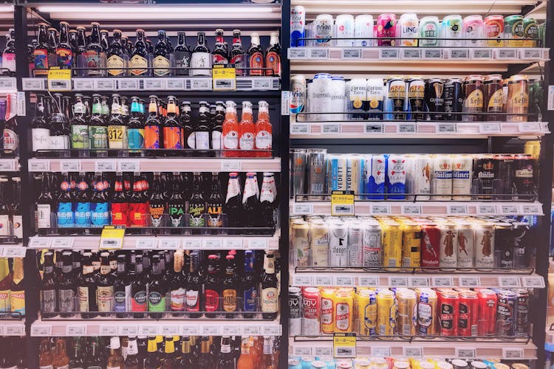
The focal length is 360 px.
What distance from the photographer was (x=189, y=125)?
2.49 meters

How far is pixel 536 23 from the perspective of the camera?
2.19 metres

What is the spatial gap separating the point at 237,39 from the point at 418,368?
2.44 metres

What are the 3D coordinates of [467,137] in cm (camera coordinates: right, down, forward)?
(142, -35, 267)

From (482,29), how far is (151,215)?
7.85 feet

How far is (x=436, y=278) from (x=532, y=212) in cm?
67

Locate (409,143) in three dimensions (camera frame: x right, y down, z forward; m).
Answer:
(1.02, -0.31, 2.73)

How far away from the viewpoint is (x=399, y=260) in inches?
87.1

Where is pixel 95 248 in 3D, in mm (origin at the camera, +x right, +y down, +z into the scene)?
(-1104, 389, 2172)

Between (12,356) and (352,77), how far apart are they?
312 cm

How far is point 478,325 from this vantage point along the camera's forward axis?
2.21 m

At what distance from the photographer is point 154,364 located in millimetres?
2357

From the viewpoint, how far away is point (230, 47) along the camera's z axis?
9.04 ft

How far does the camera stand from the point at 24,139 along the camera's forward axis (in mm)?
2203

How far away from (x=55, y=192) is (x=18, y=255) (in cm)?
48

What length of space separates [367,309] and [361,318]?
7 centimetres

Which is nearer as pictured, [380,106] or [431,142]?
[380,106]

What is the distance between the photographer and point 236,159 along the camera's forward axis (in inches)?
85.8

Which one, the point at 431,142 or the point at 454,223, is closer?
the point at 454,223

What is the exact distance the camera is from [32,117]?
2350 mm
